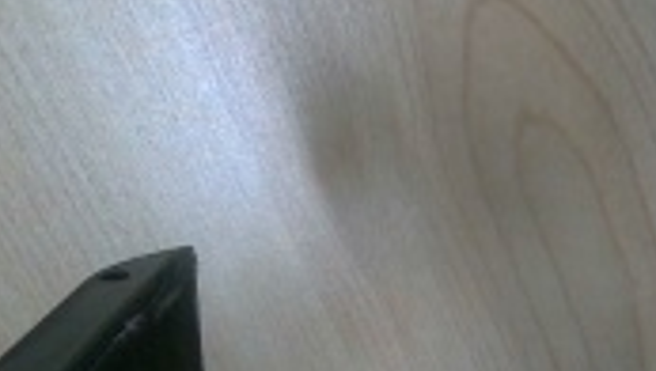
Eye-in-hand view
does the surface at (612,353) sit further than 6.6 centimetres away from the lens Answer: yes
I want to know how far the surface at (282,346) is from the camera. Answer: around 15.4 centimetres
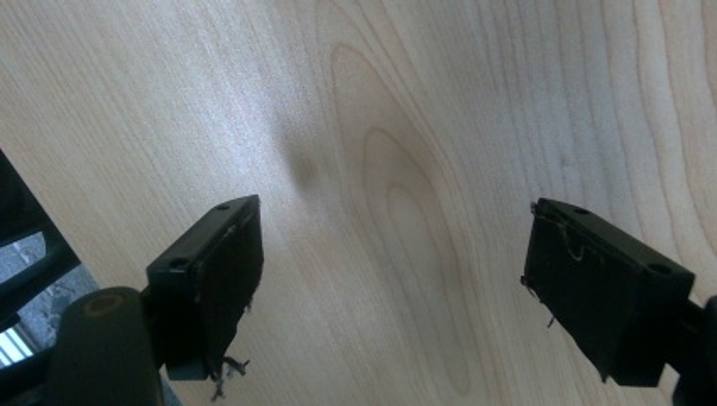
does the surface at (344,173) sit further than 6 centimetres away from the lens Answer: yes
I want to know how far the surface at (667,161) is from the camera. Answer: around 13.4 centimetres
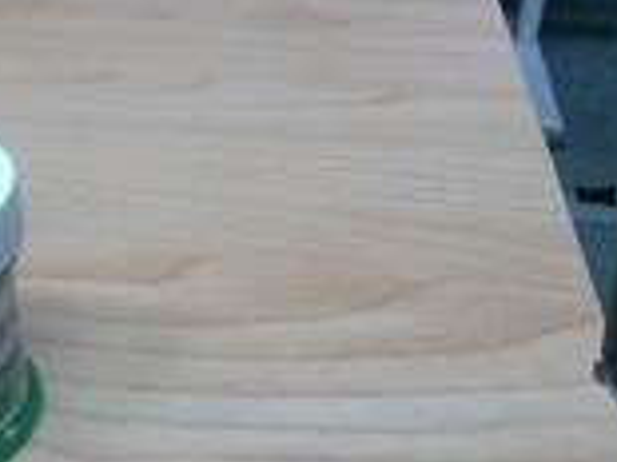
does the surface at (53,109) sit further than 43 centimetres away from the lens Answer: no
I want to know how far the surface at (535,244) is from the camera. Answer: around 23.4 centimetres
